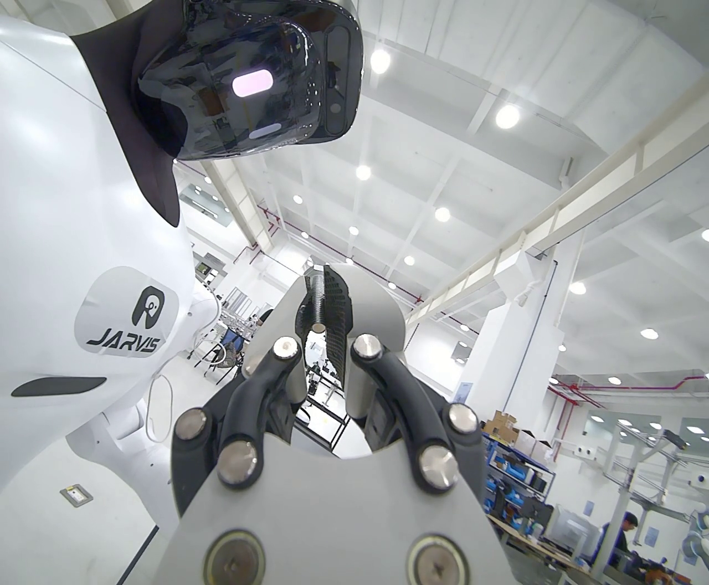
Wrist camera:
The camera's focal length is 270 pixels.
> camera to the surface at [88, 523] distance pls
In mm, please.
1047 mm.
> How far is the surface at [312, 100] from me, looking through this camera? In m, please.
0.276 m.
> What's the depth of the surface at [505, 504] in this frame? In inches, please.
144.2 in.
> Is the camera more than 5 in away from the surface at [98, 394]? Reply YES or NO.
YES.
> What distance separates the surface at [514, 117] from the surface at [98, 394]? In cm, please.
472.3 cm.
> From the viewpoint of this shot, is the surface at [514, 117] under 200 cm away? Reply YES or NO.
NO.
